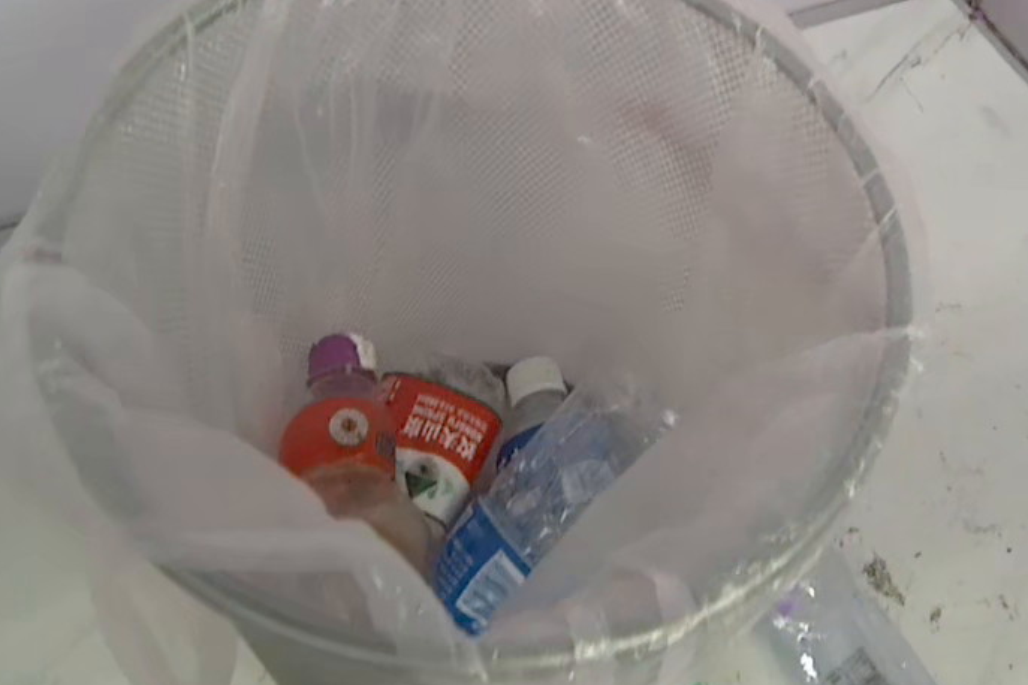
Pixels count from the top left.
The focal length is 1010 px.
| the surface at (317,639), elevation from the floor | 27.7cm |
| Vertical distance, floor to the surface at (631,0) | 26.5cm |
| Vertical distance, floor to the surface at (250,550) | 28.2cm |
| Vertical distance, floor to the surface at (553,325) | 7.6cm |
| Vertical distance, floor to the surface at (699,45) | 26.4cm |
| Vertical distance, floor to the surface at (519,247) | 12.2cm |
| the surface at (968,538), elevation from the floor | 0.0cm |
